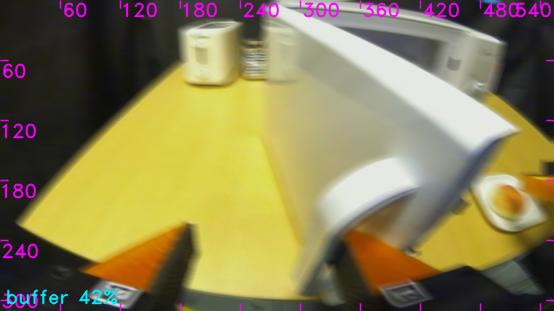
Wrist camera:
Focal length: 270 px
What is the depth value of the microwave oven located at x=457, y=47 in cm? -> 32.2 centimeters.
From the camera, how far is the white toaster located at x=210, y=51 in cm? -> 54.4 centimeters.
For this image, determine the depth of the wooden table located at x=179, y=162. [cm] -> 39.0 centimeters.
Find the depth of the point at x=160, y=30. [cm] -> 72.1 centimeters.
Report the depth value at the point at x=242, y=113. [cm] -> 51.8 centimeters.
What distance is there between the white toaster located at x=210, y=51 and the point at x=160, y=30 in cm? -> 35.8 centimeters.
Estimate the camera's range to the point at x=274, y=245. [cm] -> 28.4 centimeters.
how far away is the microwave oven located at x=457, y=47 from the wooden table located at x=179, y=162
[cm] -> 50.4 centimeters.
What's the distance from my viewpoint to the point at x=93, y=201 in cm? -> 30.0 centimeters.
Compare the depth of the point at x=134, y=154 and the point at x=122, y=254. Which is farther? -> The point at x=134, y=154.
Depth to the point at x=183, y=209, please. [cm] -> 31.6 centimeters.
